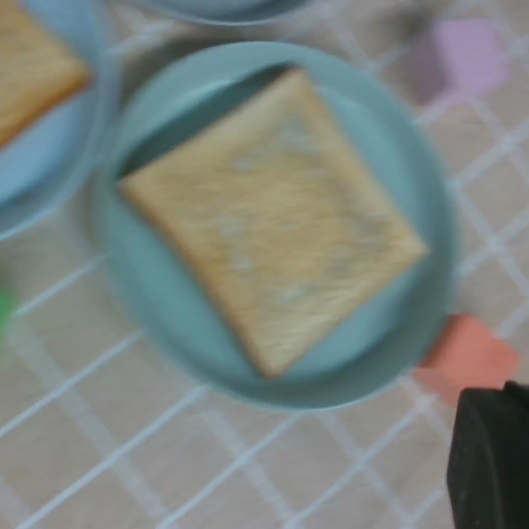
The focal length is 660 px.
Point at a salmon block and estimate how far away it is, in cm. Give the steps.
Position in the image: (466, 357)
Opposite edges: (444, 400), (493, 331)
Size in pixels = √((493 - 444)² + (400 - 331)²) = 85 px
Real size ≈ 4.4 cm
Distance from the camera = focal length × real size / size in pixels = 660 × 4.4 / 85 = 34.2 cm
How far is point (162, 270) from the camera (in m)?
0.325
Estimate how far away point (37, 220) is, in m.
0.298
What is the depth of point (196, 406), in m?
0.322
